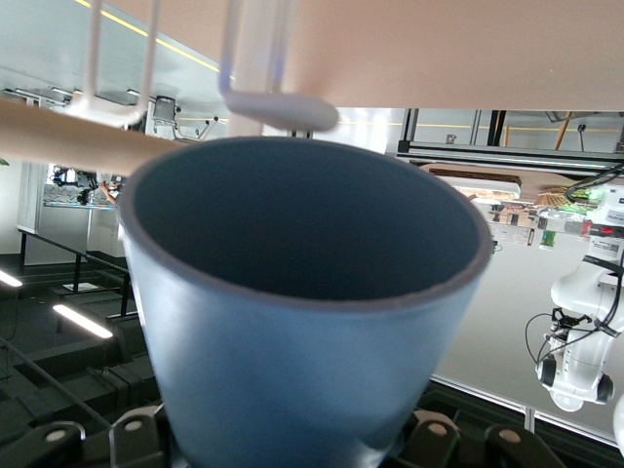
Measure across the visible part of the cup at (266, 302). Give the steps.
Physical size: about 6.2 cm
Edge pixels: (140, 302), (468, 302)
Size in the image = 468 - 140 = 328 px
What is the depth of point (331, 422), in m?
0.073
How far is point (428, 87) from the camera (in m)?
0.512
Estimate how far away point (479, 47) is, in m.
0.366
